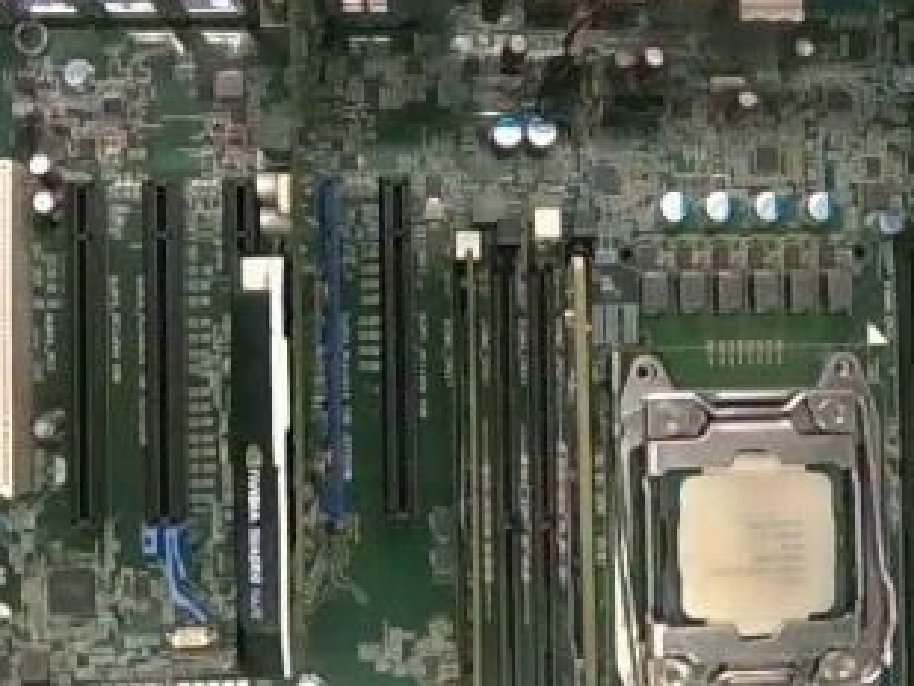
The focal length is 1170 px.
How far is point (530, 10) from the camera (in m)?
0.318
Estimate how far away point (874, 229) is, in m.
0.328
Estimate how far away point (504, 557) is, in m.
0.313
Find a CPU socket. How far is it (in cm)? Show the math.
Location: (752, 589)
Edge pixels: (613, 540), (885, 536)
Size in the image = √((885 − 613)² + (540 − 536)²) = 272 px
True size ≈ 7.6 cm
Distance from the camera = focal length × true size / size in the image = 1170 × 7.6 / 272 = 32.7 cm
